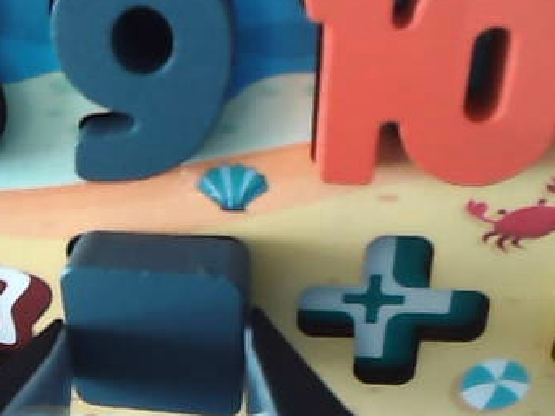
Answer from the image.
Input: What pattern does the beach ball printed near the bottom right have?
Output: It has alternating blue and white wedge-shaped panels.
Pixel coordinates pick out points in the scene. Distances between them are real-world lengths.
Input: how far away is the point at [387, 28] from the point at [306, 180]
Reply in plain English.
Output: About 1.2 inches.
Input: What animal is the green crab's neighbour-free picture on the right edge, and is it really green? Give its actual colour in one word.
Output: Red
Input: The point at [143, 31] is how far from the camera? Reply in plain English.
Output: It's 4.5 inches away.
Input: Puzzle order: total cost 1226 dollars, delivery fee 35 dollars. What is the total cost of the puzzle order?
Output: The total cost of the puzzle order is 1226 dollars.
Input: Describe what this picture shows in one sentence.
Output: A gripper holds a dark blue block over a beach-themed puzzle board with number pieces and a plus-shaped slot.
Input: What's the spatial distance between the point at [254, 141] and the dark blue number nine block at pixel [141, 46]? Reply in plain English.
Output: It comes to 1.0 inches.
